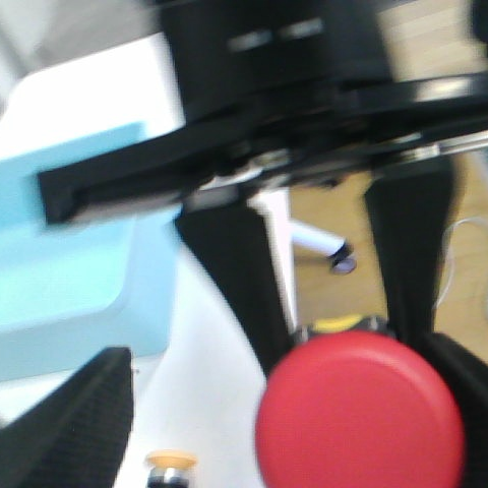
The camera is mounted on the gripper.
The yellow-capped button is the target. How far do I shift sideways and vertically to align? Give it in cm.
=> Translate 7.1 centimetres to the left and 18.8 centimetres down.
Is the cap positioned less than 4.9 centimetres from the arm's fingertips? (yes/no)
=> yes
